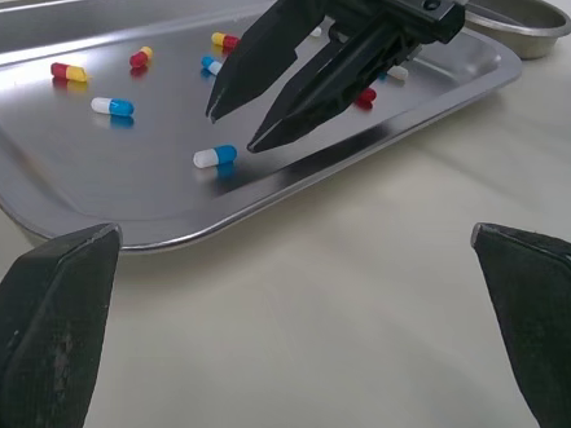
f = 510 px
[request] How far back from the lens is the spot at pixel (447, 80) (inches)?
[reply] 12.8 inches
[request] What's the depth to the spot at pixel (451, 207) (inches)?
[reply] 8.7 inches
[request] How far off is the spot at pixel (561, 396) from whoever took this picture (inches)?
[reply] 3.1 inches
[request] in the picture how much farther away the spot at pixel (491, 286) is than the spot at pixel (18, 357)
In inches, please.
[reply] 1.6 inches
[request] Please identify which of the spot at pixel (87, 197) and the spot at pixel (157, 82) is nearest the camera.
[reply] the spot at pixel (87, 197)
